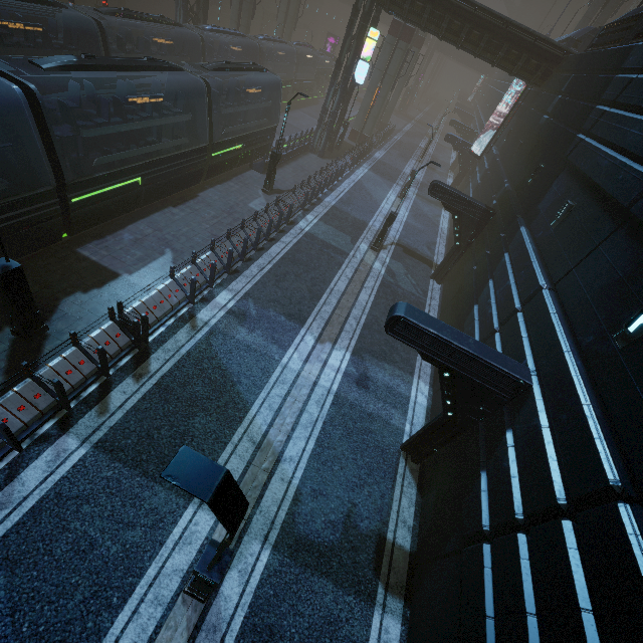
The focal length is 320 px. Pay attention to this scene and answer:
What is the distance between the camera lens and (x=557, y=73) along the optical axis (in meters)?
19.3

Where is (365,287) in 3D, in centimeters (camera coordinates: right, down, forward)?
(227, -175, 1670)

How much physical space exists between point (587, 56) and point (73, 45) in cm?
2486

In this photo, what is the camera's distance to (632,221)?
7398 mm

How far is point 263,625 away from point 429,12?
98.8ft

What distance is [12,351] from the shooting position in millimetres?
8719

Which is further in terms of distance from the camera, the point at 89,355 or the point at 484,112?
the point at 484,112

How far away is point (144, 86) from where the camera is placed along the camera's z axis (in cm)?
1939

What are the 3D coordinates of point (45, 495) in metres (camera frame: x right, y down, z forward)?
(-5.98, 3.78, 6.97)

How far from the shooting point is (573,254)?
8883 millimetres

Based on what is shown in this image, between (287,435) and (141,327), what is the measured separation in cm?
572

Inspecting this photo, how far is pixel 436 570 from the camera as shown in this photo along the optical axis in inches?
301

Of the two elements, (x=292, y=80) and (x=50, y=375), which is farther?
(x=292, y=80)

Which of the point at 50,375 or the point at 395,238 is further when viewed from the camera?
the point at 395,238

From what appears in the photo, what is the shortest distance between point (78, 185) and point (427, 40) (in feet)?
248

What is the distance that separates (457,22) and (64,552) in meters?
30.2

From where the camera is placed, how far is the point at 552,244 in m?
10.2

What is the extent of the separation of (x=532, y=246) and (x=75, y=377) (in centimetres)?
1469

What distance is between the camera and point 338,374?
12.1 m

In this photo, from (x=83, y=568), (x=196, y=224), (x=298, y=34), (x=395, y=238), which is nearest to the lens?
(x=83, y=568)

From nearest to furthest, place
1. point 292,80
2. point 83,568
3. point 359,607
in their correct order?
point 83,568
point 359,607
point 292,80

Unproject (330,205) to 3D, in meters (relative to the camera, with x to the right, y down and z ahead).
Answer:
(0.58, -7.93, 21.98)

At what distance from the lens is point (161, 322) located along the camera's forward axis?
10.8 metres
